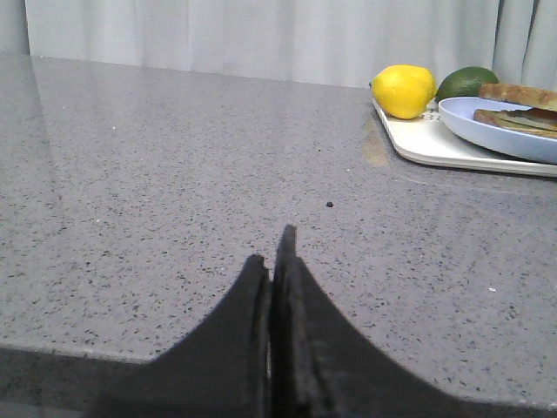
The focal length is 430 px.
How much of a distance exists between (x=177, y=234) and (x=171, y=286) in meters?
0.05

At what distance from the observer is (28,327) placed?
201 mm

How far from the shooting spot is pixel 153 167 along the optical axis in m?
0.38

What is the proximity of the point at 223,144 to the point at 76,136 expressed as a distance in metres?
0.15

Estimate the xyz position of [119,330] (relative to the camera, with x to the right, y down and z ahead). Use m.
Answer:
(-0.076, 0.067, 0.204)

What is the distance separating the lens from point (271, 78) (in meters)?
0.77

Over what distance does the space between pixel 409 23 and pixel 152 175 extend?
0.55 meters

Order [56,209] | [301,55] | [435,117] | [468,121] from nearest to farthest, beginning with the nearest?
[56,209] < [468,121] < [435,117] < [301,55]

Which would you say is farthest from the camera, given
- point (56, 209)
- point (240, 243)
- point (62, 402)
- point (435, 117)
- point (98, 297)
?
point (435, 117)

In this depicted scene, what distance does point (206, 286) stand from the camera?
9.33 inches

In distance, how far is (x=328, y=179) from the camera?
383 mm

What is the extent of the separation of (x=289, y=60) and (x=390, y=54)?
17.4 cm

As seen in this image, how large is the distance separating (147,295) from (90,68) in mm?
615

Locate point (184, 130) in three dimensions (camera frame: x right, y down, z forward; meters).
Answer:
(-0.106, -0.066, 0.478)

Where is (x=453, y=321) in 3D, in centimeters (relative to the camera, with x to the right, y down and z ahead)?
(9.2, 6.9, 22.6)

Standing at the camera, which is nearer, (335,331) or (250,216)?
(335,331)

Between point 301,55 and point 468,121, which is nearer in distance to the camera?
point 468,121

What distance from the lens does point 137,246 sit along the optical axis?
268mm

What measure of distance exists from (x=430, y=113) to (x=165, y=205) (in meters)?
0.45

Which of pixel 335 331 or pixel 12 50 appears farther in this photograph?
pixel 12 50

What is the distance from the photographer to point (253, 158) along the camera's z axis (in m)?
0.42

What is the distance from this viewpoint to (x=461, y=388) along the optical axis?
0.19 metres

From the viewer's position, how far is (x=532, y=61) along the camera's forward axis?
0.72 metres
